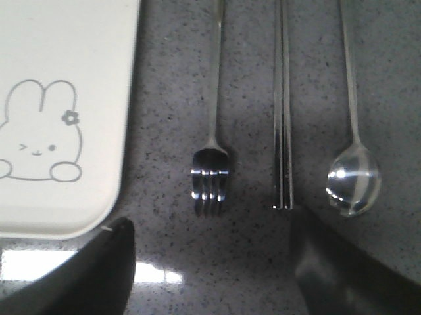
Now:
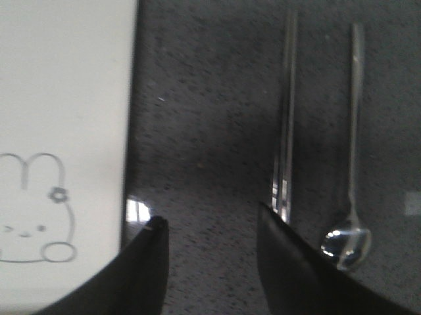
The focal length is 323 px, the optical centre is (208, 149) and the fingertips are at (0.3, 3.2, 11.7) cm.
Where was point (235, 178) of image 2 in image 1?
[236, 111]
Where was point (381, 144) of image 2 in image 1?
[381, 83]
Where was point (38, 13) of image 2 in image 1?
out of view
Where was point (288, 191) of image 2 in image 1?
[288, 121]
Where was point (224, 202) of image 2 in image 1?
[225, 133]
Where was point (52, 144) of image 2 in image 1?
[69, 71]
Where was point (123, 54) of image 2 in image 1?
[134, 0]
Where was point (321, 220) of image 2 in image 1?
[326, 156]
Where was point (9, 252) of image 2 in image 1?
[20, 170]
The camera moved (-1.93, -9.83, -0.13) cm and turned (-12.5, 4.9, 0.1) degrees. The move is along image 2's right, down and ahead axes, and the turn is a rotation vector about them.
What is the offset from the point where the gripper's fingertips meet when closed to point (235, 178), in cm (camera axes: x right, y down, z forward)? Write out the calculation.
Match in image 1: (236, 111)
Lens distortion: small
Corrected for the turn = (236, 111) rotated by (12.5, -4.9, -0.1) degrees = (209, 37)
Shift in y = 37 − 178 = -141 px
Pixels from centre = 37 − 149 = -112 px
Depth = (focal length × move down − pixels from centre × move ahead) / shift = (323 × (-9.83) − (-112) × (-0.13)) / (-141) = (-3175.09 − 14.56) / (-141) = -3189.65 / (-141) = 22.6 cm
Right of the camera = (x − centre x) × depth / focal length = (235 − 208) × 22.6 / 323 = 1.9 cm
Down from the camera = (y − centre y) × depth / focal length = (178 − 149) × 22.6 / 323 = 2.0 cm
Offset = (right, down, depth) − fingertips = (1.9, 2.0, 22.6) − (0.3, 3.2, 11.7) = (1.6, -1.2, 10.9) cm
Is that point where the fingertips would close? no
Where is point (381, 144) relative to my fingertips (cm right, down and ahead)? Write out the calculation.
Match in image 1: (381, 83)
Lens distortion: small
Corrected for the turn = (381, 83) rotated by (12.5, -4.9, -0.1) degrees = (357, 9)
Shift in y = 9 − 144 = -135 px
Pixels from centre = 9 − 149 = -140 px
Depth = (focal length × move down − pixels from centre × move ahead) / shift = (323 × (-9.83) − (-140) × (-0.13)) / (-135) = (-3175.09 − 18.2) / (-135) = -3193.29 / (-135) = 23.7 cm
Right of the camera = (x − centre x) × depth / focal length = (381 − 208) × 23.7 / 323 = 12.7 cm
Down from the camera = (y − centre y) × depth / focal length = (144 − 149) × 23.7 / 323 = -0.4 cm
Offset = (right, down, depth) − fingertips = (12.7, -0.4, 23.7) − (0.3, 3.2, 11.7) = (12.4, -3.6, 12.0) cm
Is that point where the fingertips would close? no
